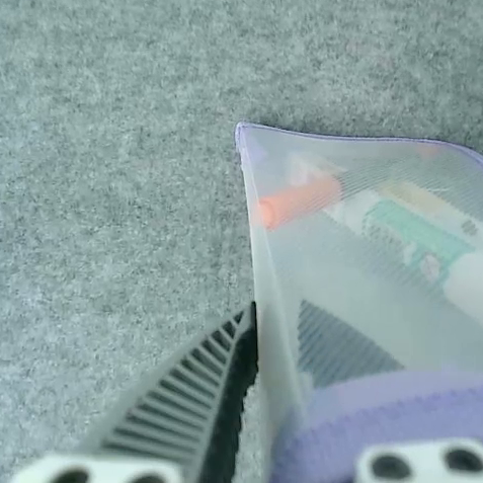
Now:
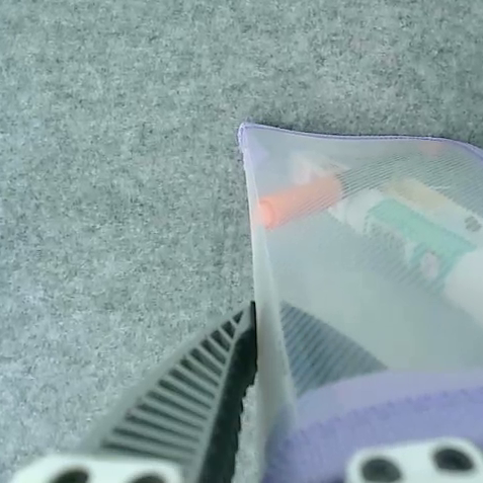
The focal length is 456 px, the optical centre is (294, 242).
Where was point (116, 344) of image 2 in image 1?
[115, 346]
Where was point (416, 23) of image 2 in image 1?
[412, 27]
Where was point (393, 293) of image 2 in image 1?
[389, 293]
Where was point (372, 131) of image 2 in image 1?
[368, 133]
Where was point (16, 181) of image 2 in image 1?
[15, 184]
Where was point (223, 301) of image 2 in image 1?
[220, 303]
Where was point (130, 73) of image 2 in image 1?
[128, 77]
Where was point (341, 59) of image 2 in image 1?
[338, 62]
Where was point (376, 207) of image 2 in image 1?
[372, 208]
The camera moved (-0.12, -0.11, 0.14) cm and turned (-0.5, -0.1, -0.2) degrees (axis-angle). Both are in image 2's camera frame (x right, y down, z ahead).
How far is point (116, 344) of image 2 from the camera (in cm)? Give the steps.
Same point in image 1: (115, 346)
Lens distortion: small
Corrected for the turn = (115, 346) rotated by (0.5, 0.1, 0.2) degrees = (116, 341)
Shift in y = 341 − 344 = -3 px, too small to triangulate
Depth ≈ 26.5 cm
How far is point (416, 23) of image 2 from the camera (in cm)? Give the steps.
Same point in image 1: (412, 27)
Lens distortion: small
Corrected for the turn = (412, 27) rotated by (0.5, 0.1, 0.2) degrees = (414, 22)
Shift in x = 414 − 416 = -2 px, too small to triangulate
Depth ≈ 27.2 cm
